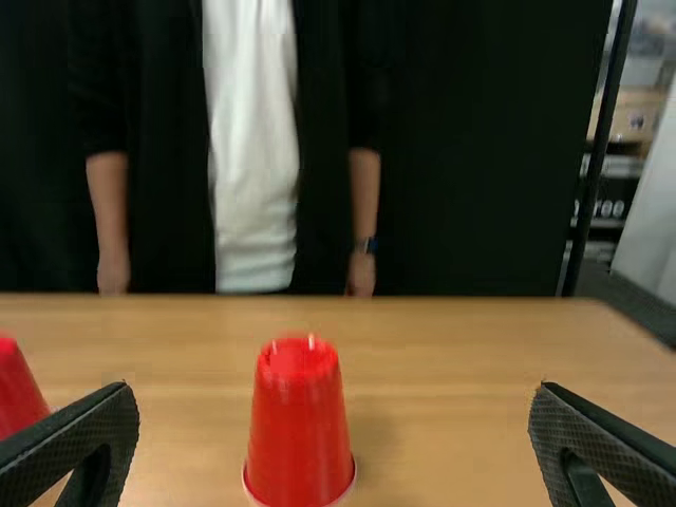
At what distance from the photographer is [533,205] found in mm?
956

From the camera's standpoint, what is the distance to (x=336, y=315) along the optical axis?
0.62 meters

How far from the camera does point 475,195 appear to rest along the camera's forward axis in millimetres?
927

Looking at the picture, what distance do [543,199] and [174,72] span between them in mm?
822

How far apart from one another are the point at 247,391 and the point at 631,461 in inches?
16.89

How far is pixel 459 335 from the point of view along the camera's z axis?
1.873ft

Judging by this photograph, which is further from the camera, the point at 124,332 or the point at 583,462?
the point at 124,332

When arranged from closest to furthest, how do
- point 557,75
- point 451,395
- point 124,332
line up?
point 451,395
point 124,332
point 557,75

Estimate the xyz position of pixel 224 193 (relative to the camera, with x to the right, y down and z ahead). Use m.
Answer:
(-0.171, -0.099, 0.656)

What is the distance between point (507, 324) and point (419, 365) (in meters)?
0.18

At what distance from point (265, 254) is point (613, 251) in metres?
2.31

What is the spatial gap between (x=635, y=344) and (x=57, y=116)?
982 millimetres

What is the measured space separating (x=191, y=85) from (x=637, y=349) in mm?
726

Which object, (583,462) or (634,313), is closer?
(583,462)

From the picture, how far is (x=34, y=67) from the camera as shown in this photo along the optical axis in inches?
27.03

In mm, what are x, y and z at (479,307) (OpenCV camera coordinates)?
(235, 84, 650)

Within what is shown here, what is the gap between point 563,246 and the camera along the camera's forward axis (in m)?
1.01

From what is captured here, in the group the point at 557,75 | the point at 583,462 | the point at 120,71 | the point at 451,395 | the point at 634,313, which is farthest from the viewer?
the point at 634,313

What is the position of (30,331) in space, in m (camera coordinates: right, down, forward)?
(-0.416, 0.105, 0.560)

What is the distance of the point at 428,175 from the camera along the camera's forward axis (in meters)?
0.90

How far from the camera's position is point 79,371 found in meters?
0.48

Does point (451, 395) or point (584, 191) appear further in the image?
point (584, 191)

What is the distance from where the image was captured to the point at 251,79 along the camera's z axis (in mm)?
612
